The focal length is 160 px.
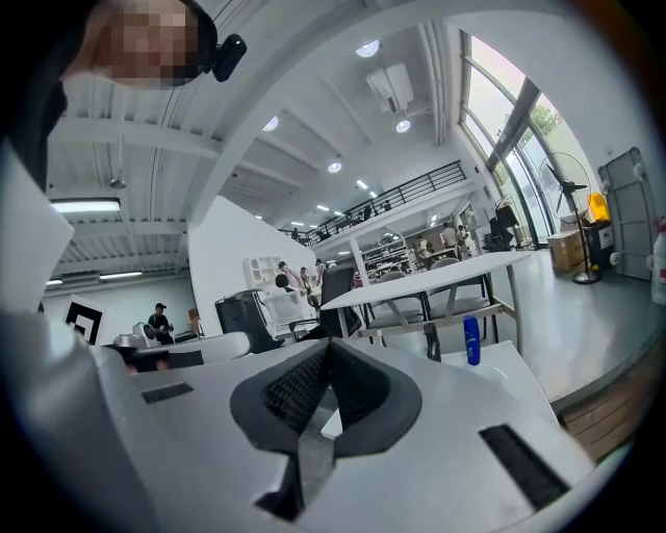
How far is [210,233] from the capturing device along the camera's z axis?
108.43 inches

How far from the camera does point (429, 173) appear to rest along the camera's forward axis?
466.6 centimetres

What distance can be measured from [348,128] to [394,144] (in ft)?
6.308

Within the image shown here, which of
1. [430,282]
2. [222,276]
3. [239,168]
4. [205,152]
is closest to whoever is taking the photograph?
[430,282]

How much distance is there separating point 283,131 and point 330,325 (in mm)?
5817

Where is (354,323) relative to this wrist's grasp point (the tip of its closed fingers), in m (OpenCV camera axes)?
(0.203, 0.464, 1.195)

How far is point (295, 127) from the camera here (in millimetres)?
4047

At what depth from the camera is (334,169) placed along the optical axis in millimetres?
5629

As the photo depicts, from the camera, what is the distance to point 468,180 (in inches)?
149.00

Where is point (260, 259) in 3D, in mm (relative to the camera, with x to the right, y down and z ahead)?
(-1809, -102, 3785)

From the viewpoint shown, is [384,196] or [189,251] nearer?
[189,251]

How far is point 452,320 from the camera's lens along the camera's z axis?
0.799 meters

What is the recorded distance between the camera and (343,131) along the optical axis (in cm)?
447.8

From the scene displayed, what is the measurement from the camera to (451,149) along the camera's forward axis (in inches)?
160.85

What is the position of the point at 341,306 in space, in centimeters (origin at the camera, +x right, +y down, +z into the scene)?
(5.8, 24.6, 87.7)

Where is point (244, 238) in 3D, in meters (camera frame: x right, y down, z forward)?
(-2.179, -0.618, 3.574)

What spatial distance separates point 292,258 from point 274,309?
10.365 ft

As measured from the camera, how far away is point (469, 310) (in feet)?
2.584

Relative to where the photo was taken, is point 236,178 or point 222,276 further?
point 236,178

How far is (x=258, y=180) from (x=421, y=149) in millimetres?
6493

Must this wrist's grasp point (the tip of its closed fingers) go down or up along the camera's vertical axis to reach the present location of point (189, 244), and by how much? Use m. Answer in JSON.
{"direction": "up", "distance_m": 0.369}

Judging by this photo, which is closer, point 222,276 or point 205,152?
point 205,152

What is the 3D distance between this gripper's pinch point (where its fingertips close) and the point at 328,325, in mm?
1021

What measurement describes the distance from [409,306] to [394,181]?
18.620 feet

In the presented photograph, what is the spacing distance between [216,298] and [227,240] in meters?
1.472

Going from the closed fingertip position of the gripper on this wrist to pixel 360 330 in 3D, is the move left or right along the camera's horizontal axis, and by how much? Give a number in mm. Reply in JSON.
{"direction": "right", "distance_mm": 228}

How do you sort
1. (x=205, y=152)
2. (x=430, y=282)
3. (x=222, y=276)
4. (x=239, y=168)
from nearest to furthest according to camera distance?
1. (x=430, y=282)
2. (x=205, y=152)
3. (x=222, y=276)
4. (x=239, y=168)
